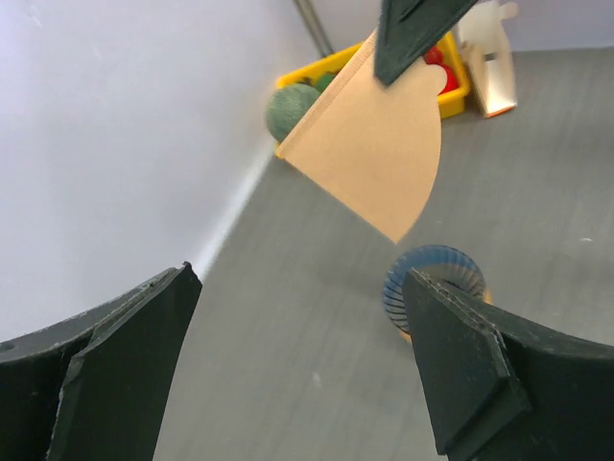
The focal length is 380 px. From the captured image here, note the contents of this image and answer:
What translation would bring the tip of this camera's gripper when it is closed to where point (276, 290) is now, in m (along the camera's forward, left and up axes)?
(0.523, 0.052, -0.085)

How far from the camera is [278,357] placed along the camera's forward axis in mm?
610

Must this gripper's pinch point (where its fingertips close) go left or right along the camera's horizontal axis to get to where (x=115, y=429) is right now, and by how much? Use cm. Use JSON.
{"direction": "left", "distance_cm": 4.2}

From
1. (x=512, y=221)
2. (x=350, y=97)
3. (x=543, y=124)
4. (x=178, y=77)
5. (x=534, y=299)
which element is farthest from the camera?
(x=178, y=77)

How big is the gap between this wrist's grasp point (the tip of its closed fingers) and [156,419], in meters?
0.068

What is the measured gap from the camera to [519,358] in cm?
7.4

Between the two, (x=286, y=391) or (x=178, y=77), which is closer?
(x=286, y=391)

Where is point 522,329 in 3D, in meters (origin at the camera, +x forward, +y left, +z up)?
(0.085, -0.049, -0.022)

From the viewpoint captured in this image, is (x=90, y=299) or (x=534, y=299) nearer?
(x=534, y=299)

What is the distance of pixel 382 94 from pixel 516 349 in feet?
0.671

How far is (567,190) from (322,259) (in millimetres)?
384

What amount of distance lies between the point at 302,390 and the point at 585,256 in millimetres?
431

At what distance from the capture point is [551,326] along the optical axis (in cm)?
46.7

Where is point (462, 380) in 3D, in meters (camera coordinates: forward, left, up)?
(0.098, -0.041, -0.039)

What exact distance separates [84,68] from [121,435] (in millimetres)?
633

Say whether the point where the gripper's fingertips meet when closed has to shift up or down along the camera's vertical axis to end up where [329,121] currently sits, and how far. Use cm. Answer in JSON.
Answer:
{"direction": "up", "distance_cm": 9.4}

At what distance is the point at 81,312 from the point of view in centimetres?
63.5

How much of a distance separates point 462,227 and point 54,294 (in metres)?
0.654

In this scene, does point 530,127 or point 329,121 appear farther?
point 530,127

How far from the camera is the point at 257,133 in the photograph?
85.8cm

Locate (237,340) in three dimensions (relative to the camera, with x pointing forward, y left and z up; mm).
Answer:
(660, 124, -189)

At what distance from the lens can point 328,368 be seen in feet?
1.856

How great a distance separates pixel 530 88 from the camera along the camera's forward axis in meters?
0.638

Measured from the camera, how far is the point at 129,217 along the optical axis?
66.9 centimetres

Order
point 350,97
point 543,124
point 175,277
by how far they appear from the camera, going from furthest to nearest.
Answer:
point 543,124, point 350,97, point 175,277

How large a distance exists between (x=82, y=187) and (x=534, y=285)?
0.684 meters

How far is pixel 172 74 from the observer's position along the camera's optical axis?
2.211 ft
